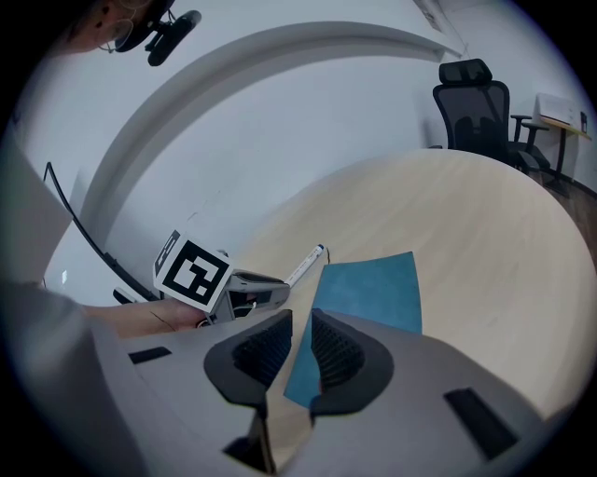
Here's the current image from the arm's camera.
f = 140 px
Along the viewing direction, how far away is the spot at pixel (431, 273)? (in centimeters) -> about 15.2 cm
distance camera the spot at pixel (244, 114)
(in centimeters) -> about 49.0 cm
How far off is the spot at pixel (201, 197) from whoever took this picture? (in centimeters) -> about 59.4 cm
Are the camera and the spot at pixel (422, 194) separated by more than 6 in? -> yep
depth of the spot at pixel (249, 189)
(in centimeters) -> about 65.1 cm
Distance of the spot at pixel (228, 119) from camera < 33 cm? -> nope
